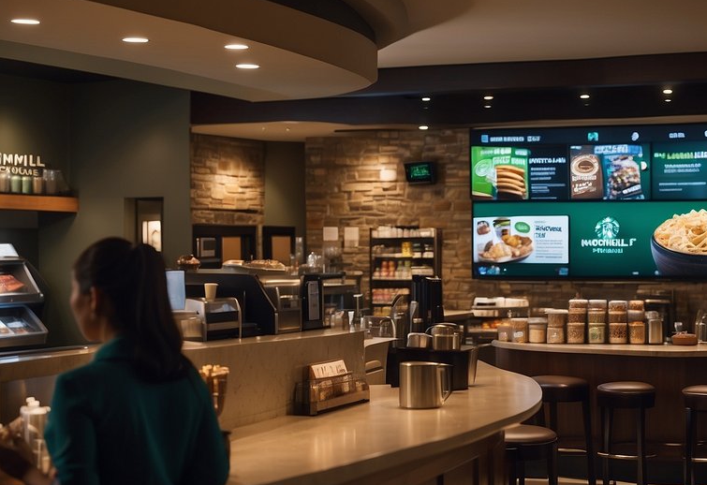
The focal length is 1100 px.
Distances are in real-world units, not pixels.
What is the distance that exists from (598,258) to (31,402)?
8.30m

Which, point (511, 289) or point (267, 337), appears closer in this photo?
point (267, 337)

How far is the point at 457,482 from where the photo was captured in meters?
4.38

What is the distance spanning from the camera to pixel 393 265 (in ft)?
37.9

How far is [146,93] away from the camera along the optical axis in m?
10.7

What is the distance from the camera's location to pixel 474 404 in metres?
4.68

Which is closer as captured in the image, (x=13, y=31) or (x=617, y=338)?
(x=13, y=31)

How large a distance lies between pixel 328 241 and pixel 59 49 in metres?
5.76

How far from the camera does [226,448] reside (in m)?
2.84

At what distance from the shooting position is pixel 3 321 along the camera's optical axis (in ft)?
28.8

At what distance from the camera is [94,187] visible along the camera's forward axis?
10.7 metres

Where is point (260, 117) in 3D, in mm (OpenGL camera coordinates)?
(-885, 1199, -10610)

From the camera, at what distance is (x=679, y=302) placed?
1053cm

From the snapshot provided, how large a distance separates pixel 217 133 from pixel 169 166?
0.97m

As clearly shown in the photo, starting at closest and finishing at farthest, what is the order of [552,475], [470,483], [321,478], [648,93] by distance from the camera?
[321,478]
[470,483]
[552,475]
[648,93]

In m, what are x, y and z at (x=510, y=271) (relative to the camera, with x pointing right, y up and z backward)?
(1.59, -0.29, -11.04)

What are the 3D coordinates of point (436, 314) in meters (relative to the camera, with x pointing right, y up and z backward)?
(0.53, -0.45, -6.94)

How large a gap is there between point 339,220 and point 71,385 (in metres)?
9.61

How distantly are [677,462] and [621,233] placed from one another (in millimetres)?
3593

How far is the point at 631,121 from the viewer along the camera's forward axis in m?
10.4

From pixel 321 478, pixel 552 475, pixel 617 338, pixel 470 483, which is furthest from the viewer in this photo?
pixel 617 338

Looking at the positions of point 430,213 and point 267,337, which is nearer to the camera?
point 267,337

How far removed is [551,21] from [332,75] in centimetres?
165
